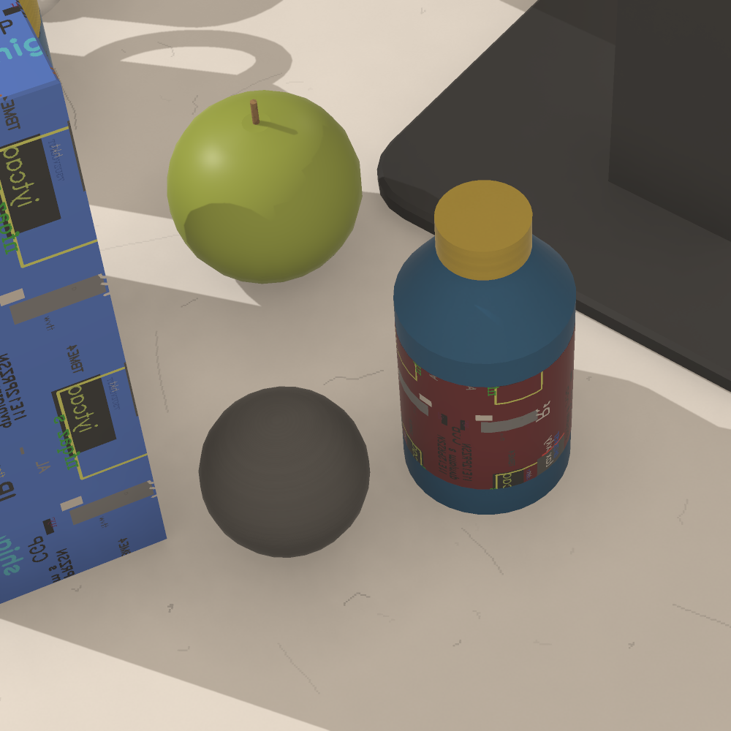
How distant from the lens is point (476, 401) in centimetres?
65.1

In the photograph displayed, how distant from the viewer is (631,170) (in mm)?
768

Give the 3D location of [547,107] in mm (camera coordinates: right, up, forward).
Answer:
(72, 101, 807)

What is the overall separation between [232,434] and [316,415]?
0.092 feet

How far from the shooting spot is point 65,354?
0.611 m

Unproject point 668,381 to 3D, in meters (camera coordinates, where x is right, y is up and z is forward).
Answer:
(0.108, -0.006, 0.732)

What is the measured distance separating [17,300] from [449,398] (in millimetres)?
146

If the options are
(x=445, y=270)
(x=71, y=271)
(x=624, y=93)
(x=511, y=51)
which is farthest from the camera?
(x=511, y=51)

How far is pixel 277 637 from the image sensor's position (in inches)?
26.53

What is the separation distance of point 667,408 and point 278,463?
15.3 centimetres

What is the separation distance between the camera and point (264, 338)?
75.5 cm

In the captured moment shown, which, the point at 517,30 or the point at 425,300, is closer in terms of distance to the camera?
the point at 425,300

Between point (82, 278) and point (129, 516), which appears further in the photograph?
point (129, 516)

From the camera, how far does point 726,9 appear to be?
680mm

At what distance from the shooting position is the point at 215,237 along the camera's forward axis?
733 millimetres

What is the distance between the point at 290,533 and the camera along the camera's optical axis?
25.97 inches

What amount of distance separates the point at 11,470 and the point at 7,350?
5.5cm

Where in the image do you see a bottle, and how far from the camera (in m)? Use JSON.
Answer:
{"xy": [485, 354], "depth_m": 0.635}
